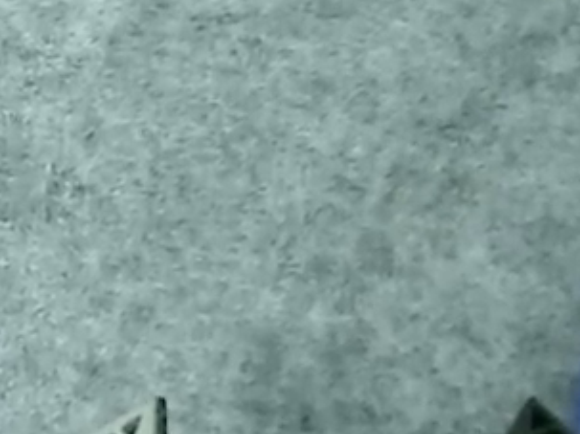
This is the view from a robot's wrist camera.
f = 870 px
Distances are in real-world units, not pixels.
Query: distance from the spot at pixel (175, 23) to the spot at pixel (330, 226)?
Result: 0.053 m.
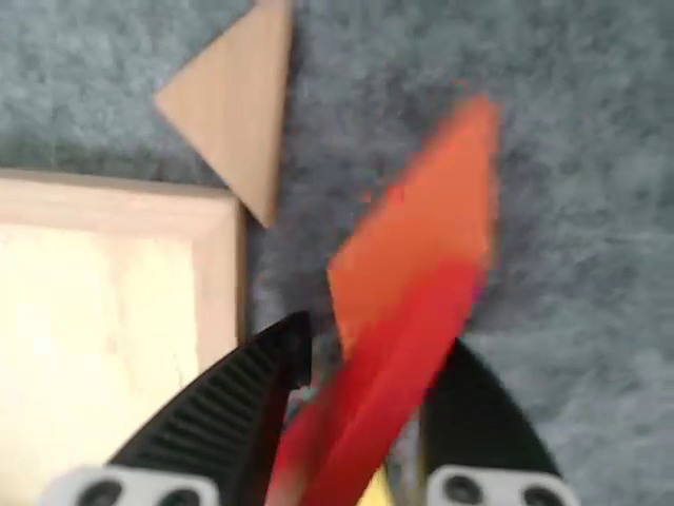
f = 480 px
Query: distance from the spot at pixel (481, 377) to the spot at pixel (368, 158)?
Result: 0.053 m.
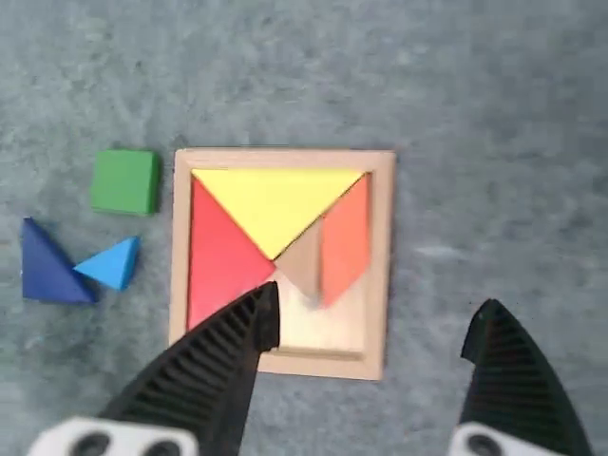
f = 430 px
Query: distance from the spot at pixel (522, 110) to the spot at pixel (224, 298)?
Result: 0.187 m.
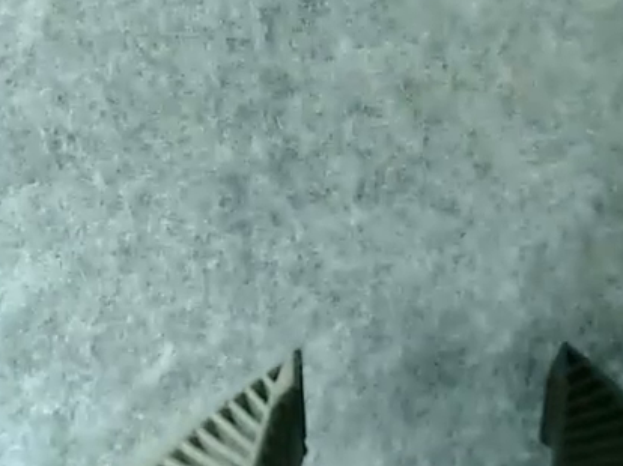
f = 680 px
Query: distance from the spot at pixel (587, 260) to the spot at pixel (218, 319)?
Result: 0.080 m.
